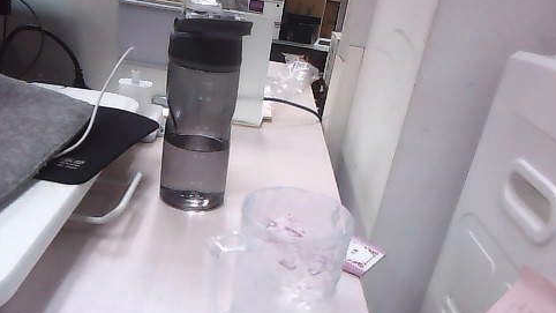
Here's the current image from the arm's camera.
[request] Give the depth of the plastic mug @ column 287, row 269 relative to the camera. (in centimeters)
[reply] Maybe 34.5 cm.
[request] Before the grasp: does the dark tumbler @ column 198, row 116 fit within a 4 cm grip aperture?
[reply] No.
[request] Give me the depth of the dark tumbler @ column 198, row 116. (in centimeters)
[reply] Somewhere near 51.1 cm.
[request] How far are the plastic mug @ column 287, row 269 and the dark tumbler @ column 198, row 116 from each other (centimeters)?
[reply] About 22.5 cm apart.
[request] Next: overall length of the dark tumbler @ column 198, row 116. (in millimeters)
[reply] It's 191 mm long.
